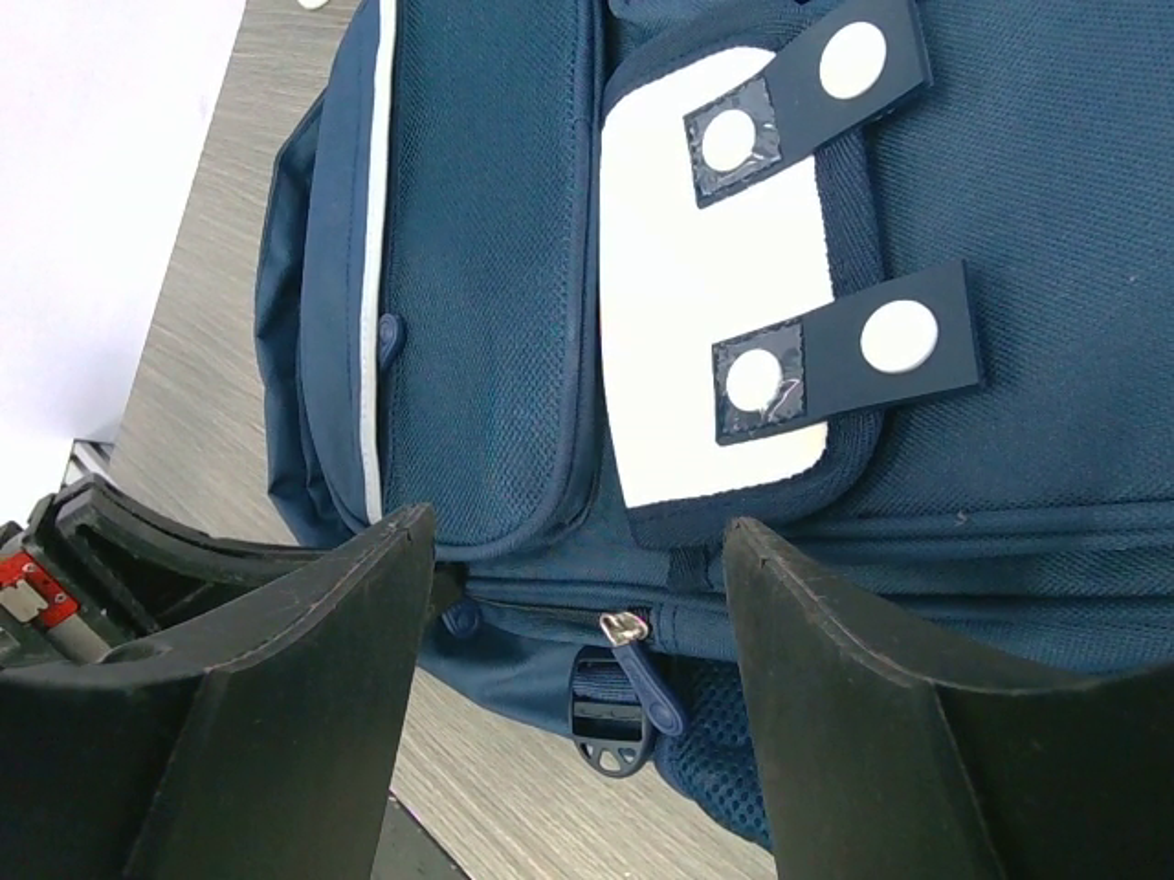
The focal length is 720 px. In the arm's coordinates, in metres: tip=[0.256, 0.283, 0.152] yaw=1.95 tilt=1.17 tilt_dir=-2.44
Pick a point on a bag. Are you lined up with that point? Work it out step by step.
Bag: at (630, 275)
Going straight down, the gripper lands at: (658, 533)
Gap right in the picture ≈ -0.003 m
Gap up in the picture ≈ 0.065 m
Picture right, in the arm's axes = (cos(yaw), sin(yaw)) = (cos(1.95), sin(1.95)) = (-0.370, 0.929)
Picture up, in the arm's axes = (-sin(yaw), cos(yaw)) = (-0.929, -0.370)
Move = gap right * picture right + gap up * picture up = -0.003 * (-0.370, 0.929) + 0.065 * (-0.929, -0.370) = (-0.059, -0.027) m
New position = tip + move = (0.256, 0.283) + (-0.059, -0.027) = (0.197, 0.256) m
Distance to move = sqrt((-0.059)^2 + (-0.027)^2) = 0.065 m
Lined up (within 0.02 m)? 0.065 >= 0.02, so no
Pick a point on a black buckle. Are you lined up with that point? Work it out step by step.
Black buckle: at (617, 732)
Going straight down, the gripper lands at: (658, 533)
Gap right in the picture ≈ -0.034 m
Gap up in the picture ≈ -0.056 m
Picture right, in the arm's axes = (cos(yaw), sin(yaw)) = (cos(1.95), sin(1.95)) = (-0.370, 0.929)
Picture up, in the arm's axes = (-sin(yaw), cos(yaw)) = (-0.929, -0.370)
Move = gap right * picture right + gap up * picture up = -0.034 * (-0.370, 0.929) + (-0.056) * (-0.929, -0.370) = (0.065, -0.011) m
New position = tip + move = (0.256, 0.283) + (0.065, -0.011) = (0.321, 0.272) m
Distance to move = sqrt(0.065^2 + (-0.011)^2) = 0.066 m
Lined up (within 0.02 m)? 0.066 >= 0.02, so no
